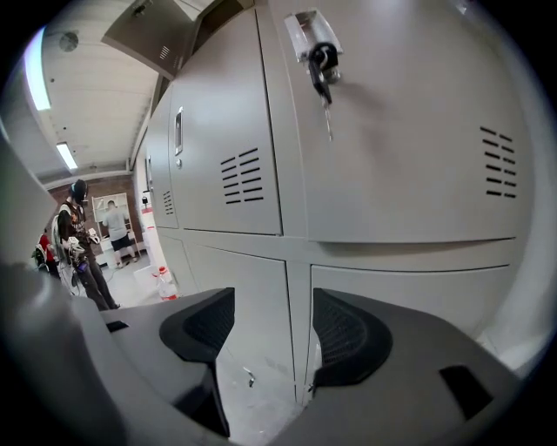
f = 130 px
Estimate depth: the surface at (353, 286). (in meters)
0.118
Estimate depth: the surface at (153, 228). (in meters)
1.165
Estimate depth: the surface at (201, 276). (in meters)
0.289
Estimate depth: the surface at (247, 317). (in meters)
0.234
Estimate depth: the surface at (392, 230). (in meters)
0.084
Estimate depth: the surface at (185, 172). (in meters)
0.221
